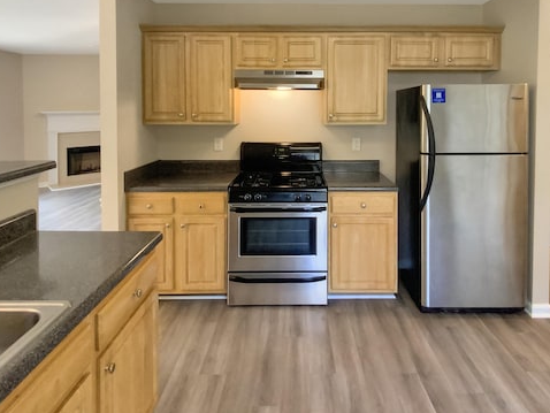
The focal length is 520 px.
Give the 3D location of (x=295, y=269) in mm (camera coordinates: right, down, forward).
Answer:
(148, 457, 3770)

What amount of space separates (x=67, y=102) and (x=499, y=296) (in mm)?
7469

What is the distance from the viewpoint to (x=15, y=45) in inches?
293

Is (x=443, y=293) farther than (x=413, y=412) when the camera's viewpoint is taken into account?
Yes

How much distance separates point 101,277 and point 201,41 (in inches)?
110

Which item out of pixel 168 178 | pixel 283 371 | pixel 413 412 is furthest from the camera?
pixel 168 178

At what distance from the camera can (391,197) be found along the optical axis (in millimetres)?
3732

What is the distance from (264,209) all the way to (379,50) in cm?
153

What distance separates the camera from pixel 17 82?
27.7ft

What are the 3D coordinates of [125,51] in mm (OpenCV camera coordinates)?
(-1029, -1077, 3607)

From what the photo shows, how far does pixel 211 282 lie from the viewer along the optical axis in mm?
3867

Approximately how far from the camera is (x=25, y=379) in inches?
43.0

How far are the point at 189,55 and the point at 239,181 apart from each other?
105cm

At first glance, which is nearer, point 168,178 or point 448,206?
point 448,206

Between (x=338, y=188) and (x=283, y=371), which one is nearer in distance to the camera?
(x=283, y=371)

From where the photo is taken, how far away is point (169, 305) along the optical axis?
3.87 m

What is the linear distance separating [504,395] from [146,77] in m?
3.20

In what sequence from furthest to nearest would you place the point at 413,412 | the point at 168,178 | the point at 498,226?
the point at 168,178, the point at 498,226, the point at 413,412

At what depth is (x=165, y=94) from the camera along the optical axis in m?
4.02

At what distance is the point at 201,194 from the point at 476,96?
2.02m

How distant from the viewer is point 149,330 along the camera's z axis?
2089 millimetres

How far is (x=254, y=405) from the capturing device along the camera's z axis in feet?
8.18

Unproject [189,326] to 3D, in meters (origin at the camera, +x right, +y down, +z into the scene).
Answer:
(-0.56, 0.79, 3.48)
